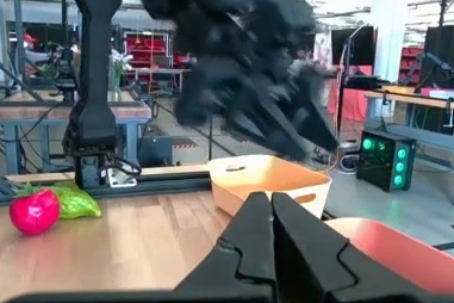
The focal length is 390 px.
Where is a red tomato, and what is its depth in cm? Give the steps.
Location: (35, 209)
Edge pixels: (30, 195), (42, 232)
Size in the image = √((42 − 30)² + (232 − 195)²) = 39 px
Physical size ≈ 5.8 cm
Depth = focal length × physical size / size in the image = 390 × 5.8 / 39 = 58.0 cm
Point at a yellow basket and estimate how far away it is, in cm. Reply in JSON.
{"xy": [252, 173], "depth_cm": 76.5}
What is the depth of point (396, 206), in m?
3.329
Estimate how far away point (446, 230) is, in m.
2.862
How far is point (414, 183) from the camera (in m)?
3.986
